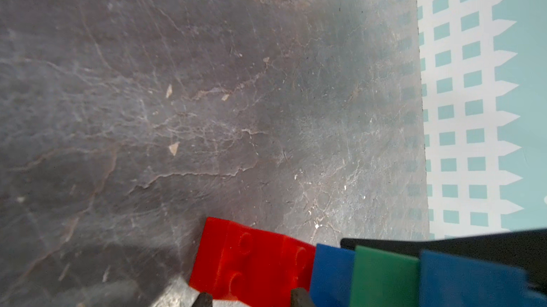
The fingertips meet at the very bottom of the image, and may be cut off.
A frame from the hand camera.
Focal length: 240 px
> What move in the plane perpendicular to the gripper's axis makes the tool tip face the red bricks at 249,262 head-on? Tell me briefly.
Adjust 0.0 centimeters to the right and 0.3 centimeters up.
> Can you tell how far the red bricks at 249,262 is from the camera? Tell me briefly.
Estimated at 11.1 centimeters.
